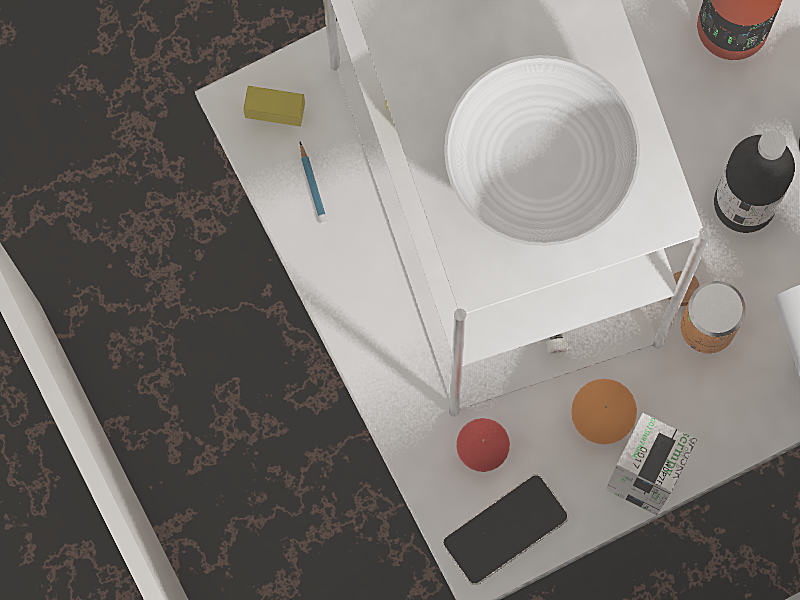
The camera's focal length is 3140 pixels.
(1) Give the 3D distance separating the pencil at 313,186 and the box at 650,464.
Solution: 57 centimetres.
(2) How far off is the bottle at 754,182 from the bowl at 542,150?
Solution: 50 centimetres.
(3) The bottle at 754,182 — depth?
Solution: 356 centimetres.
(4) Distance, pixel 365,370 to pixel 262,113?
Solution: 33 centimetres.
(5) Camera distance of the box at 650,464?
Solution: 349 centimetres.
